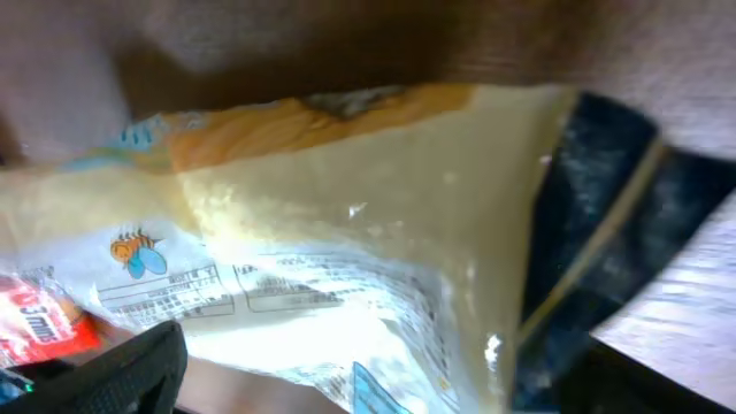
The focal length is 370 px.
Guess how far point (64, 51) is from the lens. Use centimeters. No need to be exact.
14cm
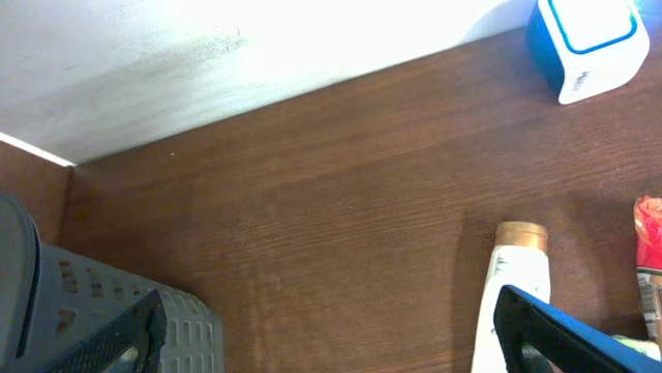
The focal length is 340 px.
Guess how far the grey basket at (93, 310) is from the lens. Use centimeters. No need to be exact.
23cm
